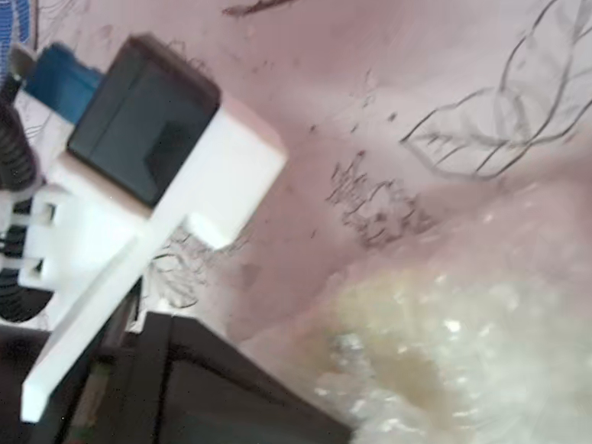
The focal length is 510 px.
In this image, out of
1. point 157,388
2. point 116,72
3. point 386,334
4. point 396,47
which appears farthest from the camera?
point 396,47

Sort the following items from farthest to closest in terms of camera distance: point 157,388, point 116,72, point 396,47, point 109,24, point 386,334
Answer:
point 109,24 → point 396,47 → point 386,334 → point 157,388 → point 116,72

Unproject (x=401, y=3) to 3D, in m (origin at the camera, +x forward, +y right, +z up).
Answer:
(0.188, 0.036, 0.072)

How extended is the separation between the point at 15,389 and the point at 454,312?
12.6cm

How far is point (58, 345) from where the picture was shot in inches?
4.79

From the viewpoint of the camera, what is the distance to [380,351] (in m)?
0.17

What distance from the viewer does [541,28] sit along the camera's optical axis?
0.16 metres

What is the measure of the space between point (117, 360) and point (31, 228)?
0.04 m

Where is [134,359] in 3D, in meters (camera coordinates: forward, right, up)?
(0.144, -0.047, -0.037)

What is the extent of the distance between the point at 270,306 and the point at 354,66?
0.324 ft

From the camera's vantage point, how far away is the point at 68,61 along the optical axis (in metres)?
0.12

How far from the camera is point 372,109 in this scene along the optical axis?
7.67 inches

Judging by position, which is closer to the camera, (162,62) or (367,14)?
(162,62)

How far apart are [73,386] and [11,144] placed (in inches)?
2.32

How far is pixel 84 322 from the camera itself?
0.398ft

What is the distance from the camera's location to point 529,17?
0.16 metres

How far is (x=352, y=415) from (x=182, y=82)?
111 mm

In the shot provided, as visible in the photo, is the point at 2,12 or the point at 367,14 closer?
the point at 367,14

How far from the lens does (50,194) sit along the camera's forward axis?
12.6 centimetres

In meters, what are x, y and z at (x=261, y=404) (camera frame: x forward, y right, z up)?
(0.153, -0.011, -0.051)

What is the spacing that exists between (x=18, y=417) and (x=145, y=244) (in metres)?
0.06

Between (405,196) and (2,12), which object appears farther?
(2,12)

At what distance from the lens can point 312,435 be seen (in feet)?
0.52
